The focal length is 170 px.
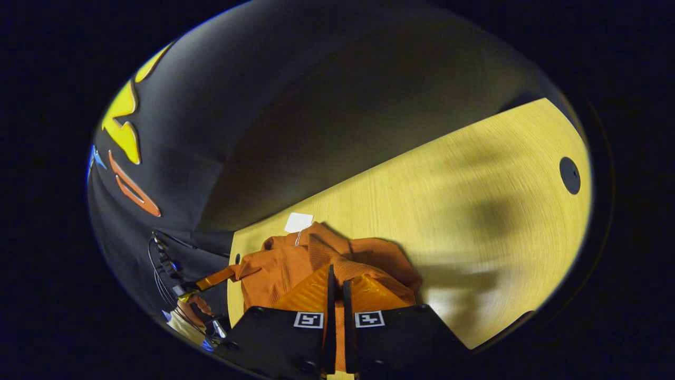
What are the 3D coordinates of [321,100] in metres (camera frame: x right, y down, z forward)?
(-0.015, -0.094, 0.129)

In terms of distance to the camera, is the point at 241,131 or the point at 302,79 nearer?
the point at 302,79

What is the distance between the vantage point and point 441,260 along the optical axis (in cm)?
14.1

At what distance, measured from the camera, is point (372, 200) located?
0.246 meters

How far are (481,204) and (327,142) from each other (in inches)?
7.70

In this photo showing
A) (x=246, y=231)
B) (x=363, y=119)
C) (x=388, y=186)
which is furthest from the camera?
(x=246, y=231)

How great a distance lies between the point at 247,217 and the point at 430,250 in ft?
1.426

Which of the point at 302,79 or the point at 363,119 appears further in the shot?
the point at 363,119

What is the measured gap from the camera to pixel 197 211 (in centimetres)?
29.8

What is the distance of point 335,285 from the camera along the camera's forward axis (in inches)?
4.06

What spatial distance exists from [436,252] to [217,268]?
42.01 inches

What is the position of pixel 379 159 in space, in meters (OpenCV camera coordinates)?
(0.061, -0.060, 0.245)

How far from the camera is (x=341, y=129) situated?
0.172 meters

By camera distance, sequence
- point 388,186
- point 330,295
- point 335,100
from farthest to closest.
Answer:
1. point 388,186
2. point 335,100
3. point 330,295

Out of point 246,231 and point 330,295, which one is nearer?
point 330,295

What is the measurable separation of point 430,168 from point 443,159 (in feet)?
0.082

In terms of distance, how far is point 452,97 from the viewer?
12.7 centimetres

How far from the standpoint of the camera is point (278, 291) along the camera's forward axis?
26.1 cm

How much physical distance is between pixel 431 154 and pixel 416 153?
0.025 meters

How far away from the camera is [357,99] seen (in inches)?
5.29

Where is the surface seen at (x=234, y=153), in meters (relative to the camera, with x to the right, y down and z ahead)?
(-0.122, -0.055, 0.167)

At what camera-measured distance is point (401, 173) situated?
0.760ft

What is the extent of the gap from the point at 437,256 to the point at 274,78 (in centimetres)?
23.8
